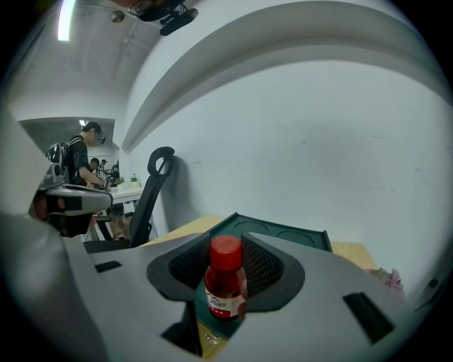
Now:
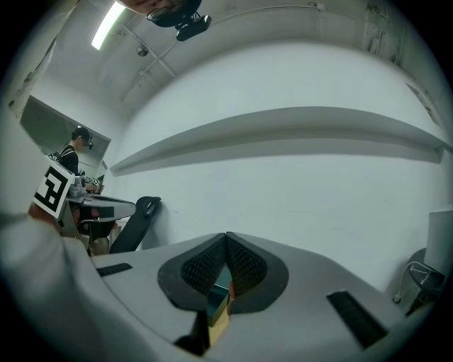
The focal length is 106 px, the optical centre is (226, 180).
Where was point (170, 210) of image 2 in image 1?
[188, 162]
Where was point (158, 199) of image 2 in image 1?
[170, 152]
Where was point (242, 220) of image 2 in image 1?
[308, 152]
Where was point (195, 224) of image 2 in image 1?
[227, 172]
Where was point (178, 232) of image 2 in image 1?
[201, 188]
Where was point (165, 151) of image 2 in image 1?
[170, 95]
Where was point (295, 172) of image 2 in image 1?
out of view
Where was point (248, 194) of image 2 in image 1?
[311, 110]
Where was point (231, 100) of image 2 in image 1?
out of view
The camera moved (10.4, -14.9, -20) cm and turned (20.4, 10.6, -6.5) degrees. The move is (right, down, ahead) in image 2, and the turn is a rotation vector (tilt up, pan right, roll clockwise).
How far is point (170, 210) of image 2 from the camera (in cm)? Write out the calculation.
Match in image 1: (188, 162)
Lens distortion: too large to triangulate
Depth ≈ 70.3 cm
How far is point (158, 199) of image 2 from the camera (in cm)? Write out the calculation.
Match in image 1: (170, 152)
Lens distortion: too large to triangulate
Depth ≈ 66.1 cm
